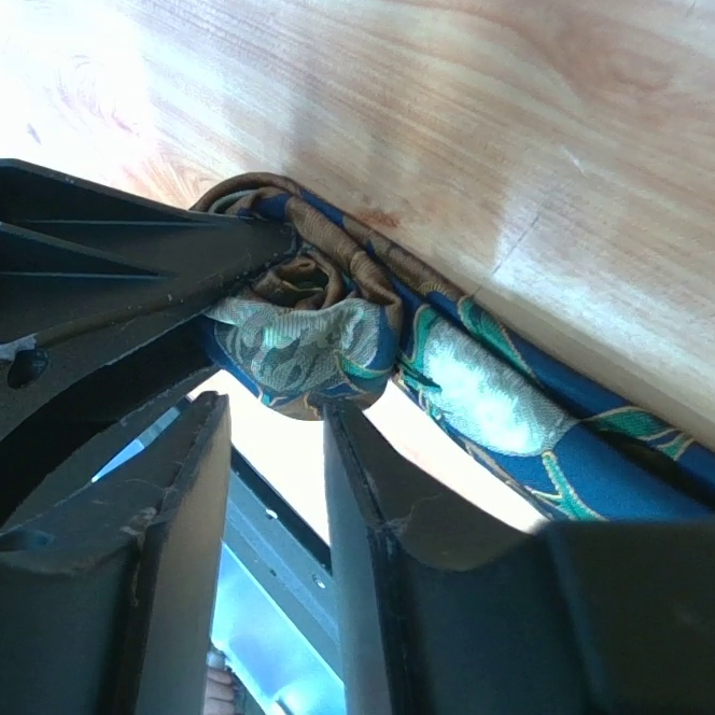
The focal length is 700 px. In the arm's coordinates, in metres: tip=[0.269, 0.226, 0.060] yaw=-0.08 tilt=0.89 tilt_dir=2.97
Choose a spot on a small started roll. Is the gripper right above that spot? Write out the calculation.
Small started roll: at (306, 336)
Spot straight below the gripper: (371, 339)
Error right in the picture: about -0.010 m
Error up in the picture: about 0.000 m
Picture right, in the arm's axes = (cos(yaw), sin(yaw)) = (cos(-0.08), sin(-0.08)) = (0.997, -0.080)
Picture up, in the arm's axes = (-sin(yaw), cos(yaw)) = (0.080, 0.997)
Move = error right * picture right + error up * picture up = -0.010 * (0.997, -0.080) + 0.000 * (0.080, 0.997) = (-0.010, 0.001) m
New position = tip + move = (0.269, 0.226) + (-0.010, 0.001) = (0.259, 0.227) m
Length of the move = sqrt((-0.010)^2 + 0.001^2) = 0.010 m
Lined up (within 0.02 m)? 0.010 < 0.02, so yes
